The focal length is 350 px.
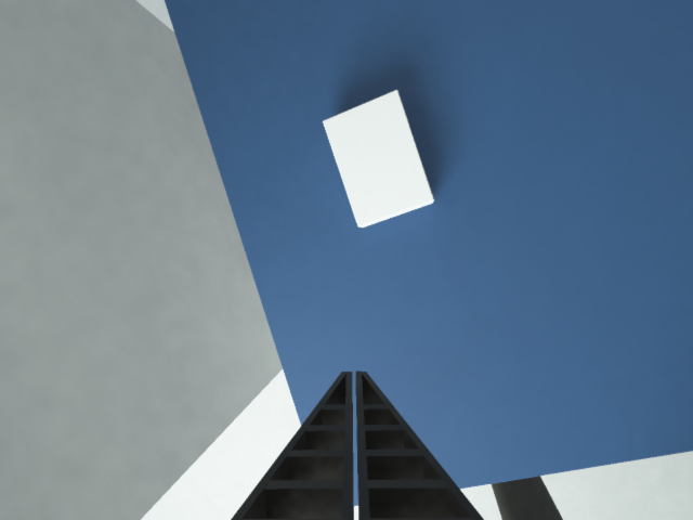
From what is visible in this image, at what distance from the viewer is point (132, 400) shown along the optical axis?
59.5 cm

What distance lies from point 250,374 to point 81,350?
1.562ft

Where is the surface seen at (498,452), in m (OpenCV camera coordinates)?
(0.163, 0.206, 0.380)

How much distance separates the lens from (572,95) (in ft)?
1.12

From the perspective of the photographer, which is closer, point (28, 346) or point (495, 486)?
point (28, 346)

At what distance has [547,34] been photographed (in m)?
0.34

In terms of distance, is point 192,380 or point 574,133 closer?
point 574,133

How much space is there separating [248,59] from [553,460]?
1.782ft

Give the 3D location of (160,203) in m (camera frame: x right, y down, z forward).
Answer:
(-0.426, -0.130, 0.813)

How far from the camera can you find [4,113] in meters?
0.53

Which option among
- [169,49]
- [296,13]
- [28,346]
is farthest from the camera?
[169,49]

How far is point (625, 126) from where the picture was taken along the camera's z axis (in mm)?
334

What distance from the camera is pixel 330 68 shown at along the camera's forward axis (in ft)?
1.25

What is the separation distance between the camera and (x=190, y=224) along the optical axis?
89.6 cm

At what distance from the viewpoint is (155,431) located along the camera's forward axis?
0.62 metres

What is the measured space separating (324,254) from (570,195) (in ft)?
0.84

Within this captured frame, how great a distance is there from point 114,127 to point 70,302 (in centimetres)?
40.2

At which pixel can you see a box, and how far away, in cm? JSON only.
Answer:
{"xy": [378, 159], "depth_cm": 34.2}
